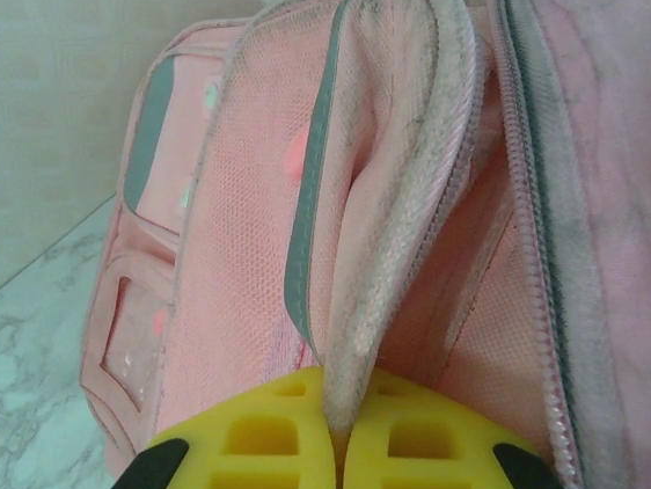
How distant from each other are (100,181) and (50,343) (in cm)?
17.4

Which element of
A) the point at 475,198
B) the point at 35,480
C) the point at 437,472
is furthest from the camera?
the point at 35,480

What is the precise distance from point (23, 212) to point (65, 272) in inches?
2.93

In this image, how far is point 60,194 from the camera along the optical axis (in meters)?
0.448

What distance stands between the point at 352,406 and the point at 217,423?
21 millimetres

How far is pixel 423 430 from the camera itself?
0.230ft

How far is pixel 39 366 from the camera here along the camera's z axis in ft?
1.516

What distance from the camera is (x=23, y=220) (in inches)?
17.81

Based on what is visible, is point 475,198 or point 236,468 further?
point 475,198

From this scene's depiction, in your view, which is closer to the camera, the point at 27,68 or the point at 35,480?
the point at 27,68

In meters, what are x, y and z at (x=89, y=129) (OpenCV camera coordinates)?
(-0.209, -0.102, 0.406)

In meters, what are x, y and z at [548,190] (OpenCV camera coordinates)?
(0.037, -0.009, 0.074)

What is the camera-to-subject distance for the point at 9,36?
31.6 cm

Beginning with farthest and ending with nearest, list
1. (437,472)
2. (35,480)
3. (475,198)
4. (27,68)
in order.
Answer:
1. (35,480)
2. (27,68)
3. (475,198)
4. (437,472)

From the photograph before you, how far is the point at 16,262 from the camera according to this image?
0.495 metres

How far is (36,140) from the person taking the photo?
38.9 cm

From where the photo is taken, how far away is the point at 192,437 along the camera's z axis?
6.5 centimetres

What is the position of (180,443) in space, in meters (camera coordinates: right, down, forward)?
(-0.020, 0.028, 0.063)

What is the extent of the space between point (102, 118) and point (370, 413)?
0.415 m

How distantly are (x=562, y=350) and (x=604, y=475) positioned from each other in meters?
0.018

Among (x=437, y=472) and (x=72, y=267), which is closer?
(x=437, y=472)

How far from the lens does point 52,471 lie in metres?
0.423
